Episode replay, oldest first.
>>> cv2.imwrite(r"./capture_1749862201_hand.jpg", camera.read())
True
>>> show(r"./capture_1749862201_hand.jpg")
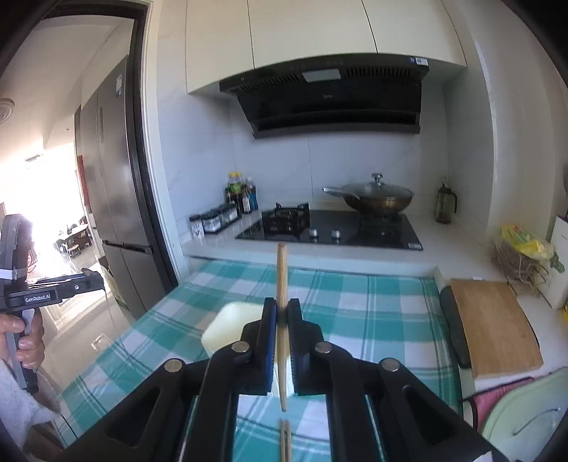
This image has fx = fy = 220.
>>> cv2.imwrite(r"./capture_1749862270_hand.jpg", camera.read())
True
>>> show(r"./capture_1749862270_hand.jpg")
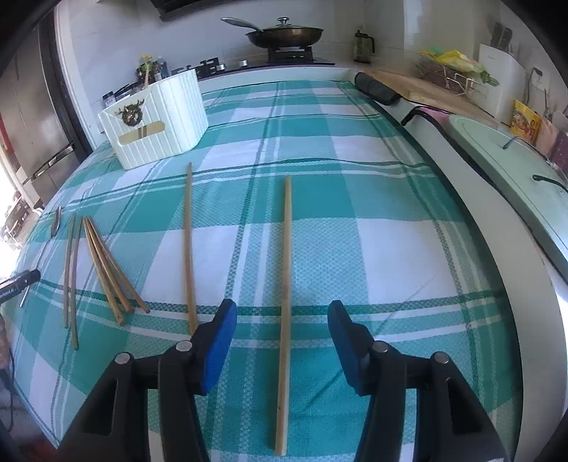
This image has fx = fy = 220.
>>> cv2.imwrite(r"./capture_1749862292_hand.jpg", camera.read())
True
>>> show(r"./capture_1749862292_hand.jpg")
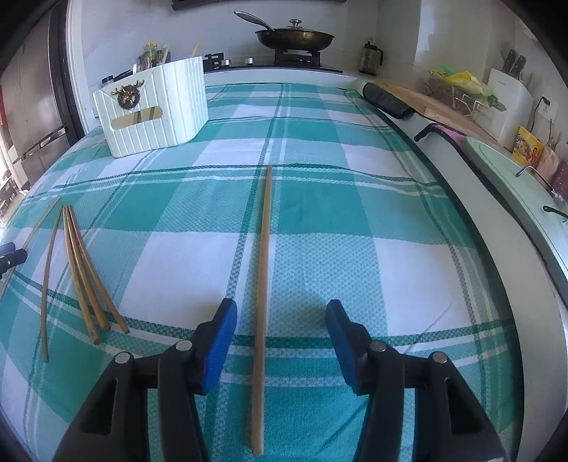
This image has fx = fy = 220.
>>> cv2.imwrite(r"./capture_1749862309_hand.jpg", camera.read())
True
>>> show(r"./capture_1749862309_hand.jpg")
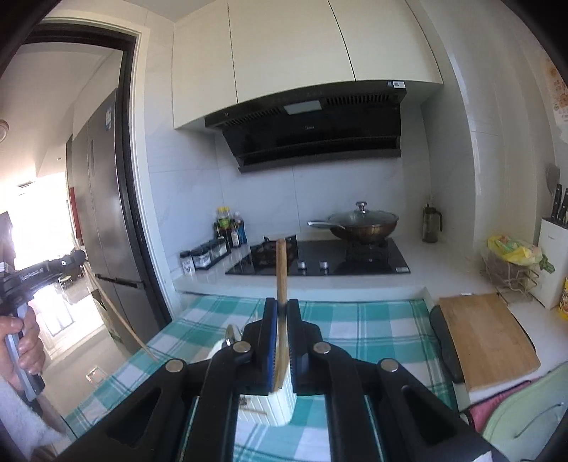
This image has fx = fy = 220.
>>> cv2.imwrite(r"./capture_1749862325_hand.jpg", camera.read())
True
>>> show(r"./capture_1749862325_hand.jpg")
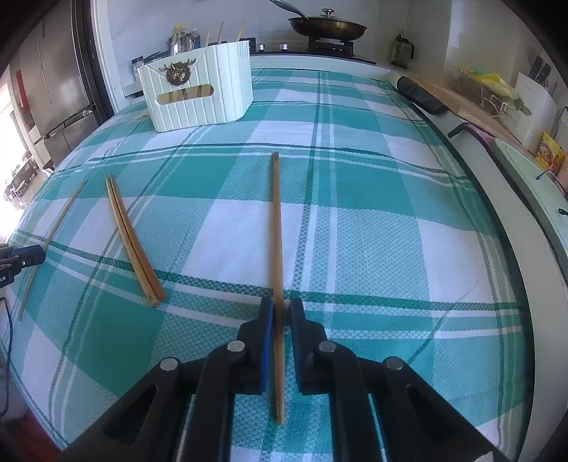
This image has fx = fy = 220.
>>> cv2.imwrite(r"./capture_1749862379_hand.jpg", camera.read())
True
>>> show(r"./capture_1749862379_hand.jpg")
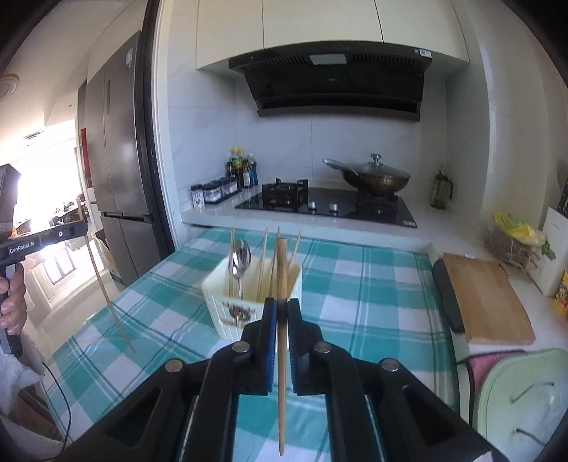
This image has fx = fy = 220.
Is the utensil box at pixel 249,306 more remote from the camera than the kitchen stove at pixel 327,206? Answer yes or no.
No.
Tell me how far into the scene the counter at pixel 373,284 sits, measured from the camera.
It's roughly 532 millimeters from the lens.
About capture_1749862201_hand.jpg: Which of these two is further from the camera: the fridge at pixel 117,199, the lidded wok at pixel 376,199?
The fridge is further away.
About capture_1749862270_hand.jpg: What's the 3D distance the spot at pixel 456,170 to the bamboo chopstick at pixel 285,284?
Around 208 millimeters, point to point.
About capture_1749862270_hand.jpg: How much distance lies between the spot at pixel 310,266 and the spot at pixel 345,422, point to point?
It comes to 111 millimeters.
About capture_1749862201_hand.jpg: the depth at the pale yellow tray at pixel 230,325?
Maybe 408 millimeters.
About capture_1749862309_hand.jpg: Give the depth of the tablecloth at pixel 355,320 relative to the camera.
Looks like 598 millimeters.
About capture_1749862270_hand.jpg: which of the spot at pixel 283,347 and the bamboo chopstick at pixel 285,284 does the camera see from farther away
I think the bamboo chopstick at pixel 285,284.
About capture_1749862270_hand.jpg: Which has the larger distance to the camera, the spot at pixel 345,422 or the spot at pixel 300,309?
the spot at pixel 300,309
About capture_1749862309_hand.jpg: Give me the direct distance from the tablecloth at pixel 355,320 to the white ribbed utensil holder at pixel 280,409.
Somewhere around 379 millimeters.
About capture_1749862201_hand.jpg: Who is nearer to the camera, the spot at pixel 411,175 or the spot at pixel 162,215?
The spot at pixel 162,215 is nearer the lens.
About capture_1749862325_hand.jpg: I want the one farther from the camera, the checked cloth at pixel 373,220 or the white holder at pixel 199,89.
I think the white holder.
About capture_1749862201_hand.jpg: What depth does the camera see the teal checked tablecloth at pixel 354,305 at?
Depth: 558 millimeters.
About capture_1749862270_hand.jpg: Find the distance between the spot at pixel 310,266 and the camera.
159 millimeters, roughly.
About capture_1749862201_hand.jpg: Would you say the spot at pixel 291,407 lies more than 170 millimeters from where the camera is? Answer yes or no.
Yes.
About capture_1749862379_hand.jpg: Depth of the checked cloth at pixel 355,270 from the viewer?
Depth: 596 millimeters.
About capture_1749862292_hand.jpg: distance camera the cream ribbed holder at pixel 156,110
The depth is 217 millimeters.
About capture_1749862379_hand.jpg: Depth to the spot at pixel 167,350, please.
371 millimeters or so.
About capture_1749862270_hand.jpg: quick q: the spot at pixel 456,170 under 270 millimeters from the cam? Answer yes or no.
Yes.
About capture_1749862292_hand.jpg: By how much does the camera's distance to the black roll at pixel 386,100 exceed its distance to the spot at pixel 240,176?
by 119 millimeters
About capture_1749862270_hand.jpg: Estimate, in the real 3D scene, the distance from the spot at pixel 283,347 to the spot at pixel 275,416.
The distance is about 45 millimeters.
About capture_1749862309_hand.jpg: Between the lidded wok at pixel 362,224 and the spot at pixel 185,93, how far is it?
1056 millimeters
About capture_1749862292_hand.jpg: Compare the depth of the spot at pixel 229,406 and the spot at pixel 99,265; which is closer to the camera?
Should be the spot at pixel 229,406.
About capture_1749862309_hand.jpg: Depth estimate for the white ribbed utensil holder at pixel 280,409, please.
Maybe 297 millimeters.
